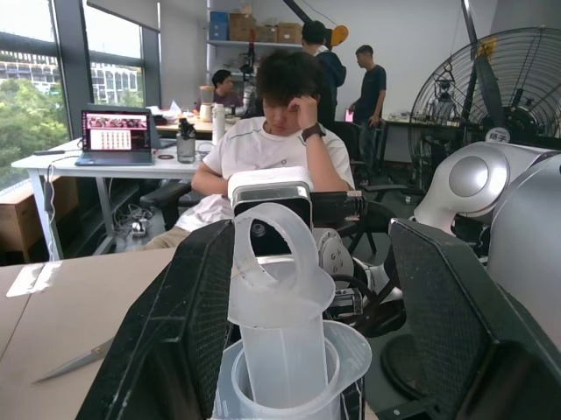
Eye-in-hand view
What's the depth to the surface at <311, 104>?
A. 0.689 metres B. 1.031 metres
B. 1.031 metres
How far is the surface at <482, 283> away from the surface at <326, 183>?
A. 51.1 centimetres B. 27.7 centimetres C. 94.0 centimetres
C. 94.0 centimetres
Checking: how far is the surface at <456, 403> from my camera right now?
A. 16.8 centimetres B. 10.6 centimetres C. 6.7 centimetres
C. 6.7 centimetres
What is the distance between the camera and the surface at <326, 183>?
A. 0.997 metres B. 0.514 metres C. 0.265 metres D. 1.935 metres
A. 0.997 metres
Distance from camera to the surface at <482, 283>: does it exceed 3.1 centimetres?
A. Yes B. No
A. Yes
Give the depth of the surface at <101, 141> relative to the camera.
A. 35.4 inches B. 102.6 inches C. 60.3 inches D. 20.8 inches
C. 60.3 inches
